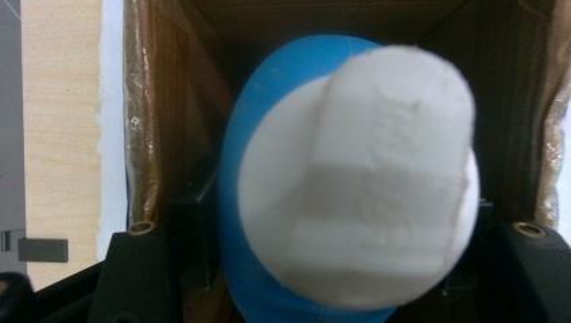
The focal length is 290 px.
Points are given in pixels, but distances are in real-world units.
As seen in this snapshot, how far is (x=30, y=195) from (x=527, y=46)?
0.339 m

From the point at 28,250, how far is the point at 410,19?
1.098 feet

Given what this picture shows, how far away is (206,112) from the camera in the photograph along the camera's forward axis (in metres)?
0.105

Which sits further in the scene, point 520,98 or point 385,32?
point 385,32

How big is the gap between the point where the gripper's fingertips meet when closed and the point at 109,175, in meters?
0.203

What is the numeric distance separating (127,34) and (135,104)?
0.050ft

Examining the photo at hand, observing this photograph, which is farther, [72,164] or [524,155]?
[72,164]

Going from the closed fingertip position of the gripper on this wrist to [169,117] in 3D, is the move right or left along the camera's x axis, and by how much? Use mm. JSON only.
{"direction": "left", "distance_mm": 41}

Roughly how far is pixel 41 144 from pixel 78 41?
3.70 inches

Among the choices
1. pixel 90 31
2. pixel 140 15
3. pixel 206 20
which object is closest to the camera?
pixel 140 15

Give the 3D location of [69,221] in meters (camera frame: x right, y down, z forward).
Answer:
(-0.187, 0.052, 0.250)

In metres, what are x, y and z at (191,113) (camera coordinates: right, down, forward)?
(-0.030, -0.015, 0.093)

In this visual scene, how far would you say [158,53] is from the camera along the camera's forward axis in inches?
2.78

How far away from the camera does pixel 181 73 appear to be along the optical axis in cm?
8.4

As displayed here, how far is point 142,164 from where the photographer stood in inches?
2.77

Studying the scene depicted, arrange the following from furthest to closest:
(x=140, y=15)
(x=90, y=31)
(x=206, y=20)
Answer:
(x=90, y=31) > (x=206, y=20) > (x=140, y=15)

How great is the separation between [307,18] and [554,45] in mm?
68

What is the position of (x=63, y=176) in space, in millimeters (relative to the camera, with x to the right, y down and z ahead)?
(-190, 13, 249)

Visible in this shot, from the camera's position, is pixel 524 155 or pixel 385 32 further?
pixel 385 32

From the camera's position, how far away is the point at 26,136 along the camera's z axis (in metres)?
0.249

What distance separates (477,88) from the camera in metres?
0.088

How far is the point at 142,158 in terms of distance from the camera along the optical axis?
70 mm

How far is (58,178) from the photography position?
0.817 ft

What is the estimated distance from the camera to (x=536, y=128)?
0.067 metres

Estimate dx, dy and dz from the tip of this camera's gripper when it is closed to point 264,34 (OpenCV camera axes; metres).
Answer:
(-0.018, -0.057, 0.000)

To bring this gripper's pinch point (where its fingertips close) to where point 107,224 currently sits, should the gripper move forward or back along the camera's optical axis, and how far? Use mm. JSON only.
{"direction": "forward", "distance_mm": 132}

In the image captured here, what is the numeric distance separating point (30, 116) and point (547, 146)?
33.4 cm
